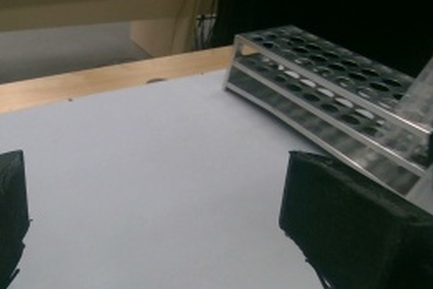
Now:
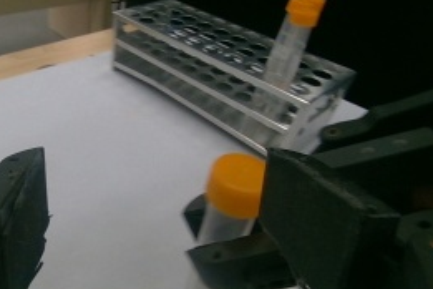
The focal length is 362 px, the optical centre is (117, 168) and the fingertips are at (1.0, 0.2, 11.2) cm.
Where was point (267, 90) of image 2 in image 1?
[402, 127]
